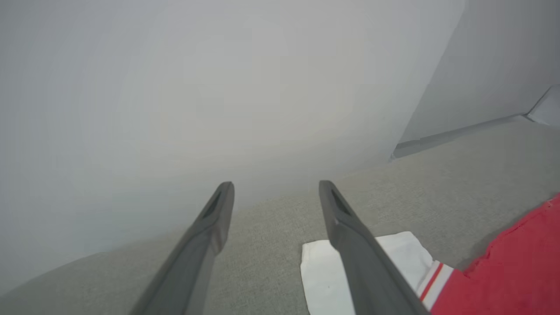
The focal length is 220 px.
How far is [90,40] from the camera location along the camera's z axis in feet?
0.915

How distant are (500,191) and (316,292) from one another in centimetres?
35.7

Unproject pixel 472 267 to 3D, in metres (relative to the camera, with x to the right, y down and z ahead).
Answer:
(0.228, 0.140, 0.242)

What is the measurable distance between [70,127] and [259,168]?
1.189 feet

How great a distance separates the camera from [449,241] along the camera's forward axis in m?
0.270

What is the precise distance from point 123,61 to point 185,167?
0.758 ft

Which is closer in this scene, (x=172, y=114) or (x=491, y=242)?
(x=491, y=242)

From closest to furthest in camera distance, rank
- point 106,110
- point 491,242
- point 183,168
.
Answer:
point 491,242 < point 106,110 < point 183,168

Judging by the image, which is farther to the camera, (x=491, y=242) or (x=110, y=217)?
(x=110, y=217)

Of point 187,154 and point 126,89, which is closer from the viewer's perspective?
point 126,89

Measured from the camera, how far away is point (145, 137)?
400 mm

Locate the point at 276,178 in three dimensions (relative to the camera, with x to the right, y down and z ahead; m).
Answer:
(-0.011, 0.075, 0.554)

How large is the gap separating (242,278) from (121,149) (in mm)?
341

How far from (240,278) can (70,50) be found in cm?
37.9

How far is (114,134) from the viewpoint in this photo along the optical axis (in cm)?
38.1

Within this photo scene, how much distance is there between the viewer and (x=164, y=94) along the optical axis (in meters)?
0.357

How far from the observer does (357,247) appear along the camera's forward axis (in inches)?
2.79

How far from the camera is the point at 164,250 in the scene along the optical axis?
10.81 inches

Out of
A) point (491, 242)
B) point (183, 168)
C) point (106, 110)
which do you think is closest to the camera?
point (491, 242)

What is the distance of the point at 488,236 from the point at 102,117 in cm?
61.4

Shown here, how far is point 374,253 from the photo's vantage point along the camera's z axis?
6.7 centimetres

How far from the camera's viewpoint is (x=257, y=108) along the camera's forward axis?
16.46 inches

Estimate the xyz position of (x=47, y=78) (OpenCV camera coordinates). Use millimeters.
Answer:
(-346, -104, 298)
